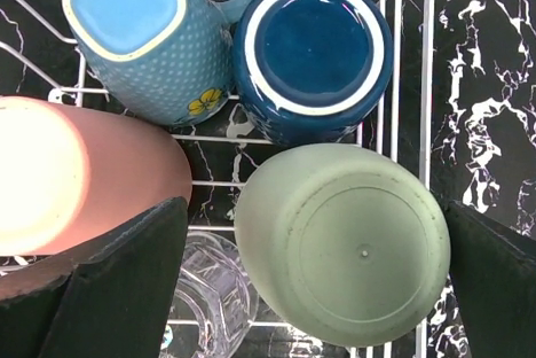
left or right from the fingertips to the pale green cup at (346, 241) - Right.
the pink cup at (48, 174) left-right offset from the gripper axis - Left by 3.9 inches.
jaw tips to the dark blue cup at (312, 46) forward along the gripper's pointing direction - 4.2 inches.
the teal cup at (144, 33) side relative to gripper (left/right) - Left.
